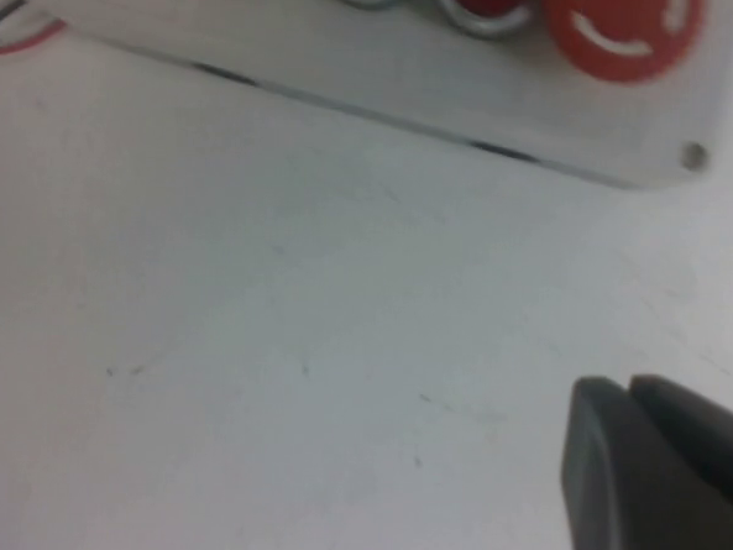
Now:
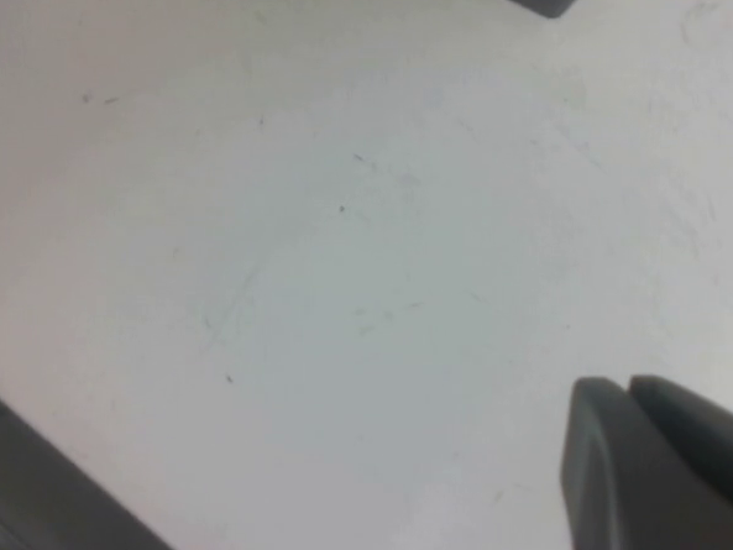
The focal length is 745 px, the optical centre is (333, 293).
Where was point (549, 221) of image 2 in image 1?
hidden
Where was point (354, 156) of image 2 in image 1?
[412, 383]
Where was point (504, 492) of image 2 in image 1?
out of view
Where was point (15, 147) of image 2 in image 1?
[44, 426]
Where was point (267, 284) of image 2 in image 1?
[338, 541]
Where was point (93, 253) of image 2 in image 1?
[145, 529]
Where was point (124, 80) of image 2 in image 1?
[142, 336]
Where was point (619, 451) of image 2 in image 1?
on the gripper
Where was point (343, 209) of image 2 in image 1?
[409, 446]
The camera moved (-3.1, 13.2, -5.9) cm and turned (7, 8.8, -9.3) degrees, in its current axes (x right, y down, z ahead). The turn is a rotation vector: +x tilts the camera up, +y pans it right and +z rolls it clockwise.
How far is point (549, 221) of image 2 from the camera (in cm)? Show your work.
Match in image 1: hidden, so can't triangulate
Depth by eye ≈ 34.0 cm
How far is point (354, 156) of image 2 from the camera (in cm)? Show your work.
Match in image 1: (412, 383)
Lens distortion: small
Corrected for the turn = (412, 383) rotated by (-7, -8.8, 9.3) degrees = (275, 479)
Shift in y = 479 − 156 = 323 px
Pixels from centre = 479 − 293 = 186 px
Depth = (focal length × move down − pixels from centre × move ahead) / shift = (745 × 13.2 − 186 × (-5.9)) / 323 = (9834 − (-1097.4)) / 323 = 10931.4 / 323 = 33.8 cm
